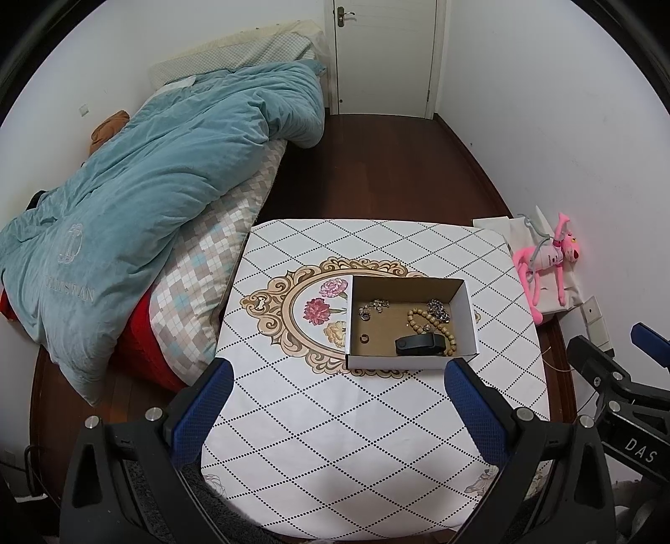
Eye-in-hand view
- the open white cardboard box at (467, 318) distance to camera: 33.3 centimetres.
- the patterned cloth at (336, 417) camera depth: 32.0 centimetres.
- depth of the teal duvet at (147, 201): 34.3 centimetres.
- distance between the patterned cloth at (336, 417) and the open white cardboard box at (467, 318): 23.2 centimetres.
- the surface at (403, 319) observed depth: 39.6 centimetres.
